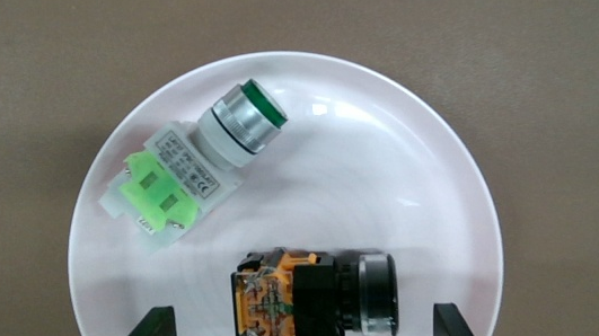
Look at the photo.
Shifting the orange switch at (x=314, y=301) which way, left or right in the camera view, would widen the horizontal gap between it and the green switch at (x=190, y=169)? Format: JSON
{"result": "right"}
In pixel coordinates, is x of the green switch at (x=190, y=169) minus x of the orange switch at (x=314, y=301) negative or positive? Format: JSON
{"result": "negative"}
